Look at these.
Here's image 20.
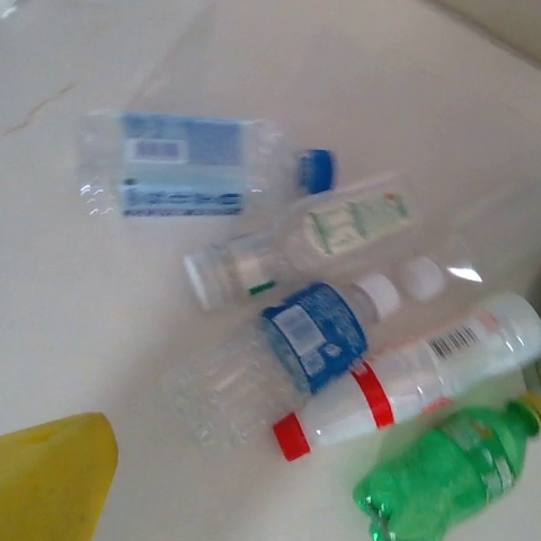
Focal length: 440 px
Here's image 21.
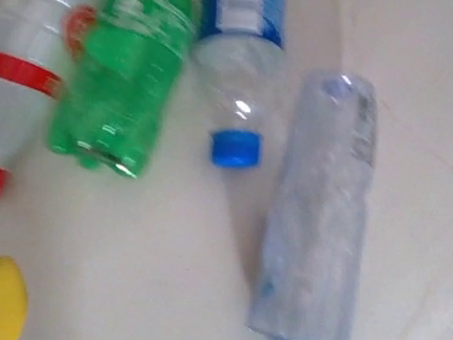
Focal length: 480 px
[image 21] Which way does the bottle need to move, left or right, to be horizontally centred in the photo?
left

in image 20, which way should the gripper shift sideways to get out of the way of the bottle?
left

